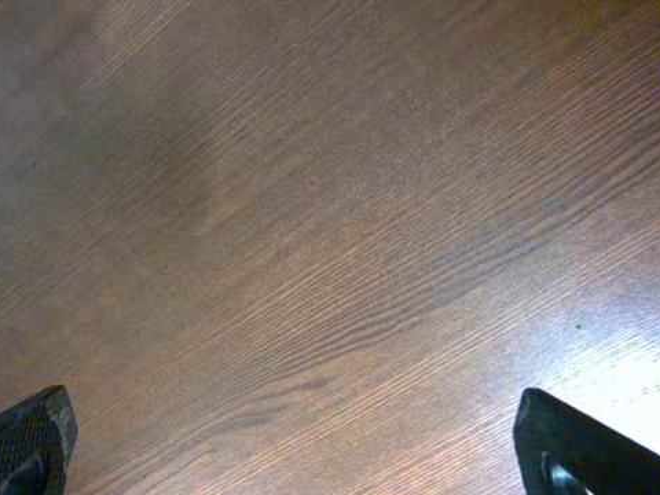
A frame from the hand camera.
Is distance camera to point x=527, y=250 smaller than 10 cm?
No

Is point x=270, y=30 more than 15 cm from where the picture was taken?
Yes

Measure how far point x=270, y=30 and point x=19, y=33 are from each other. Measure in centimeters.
20.6

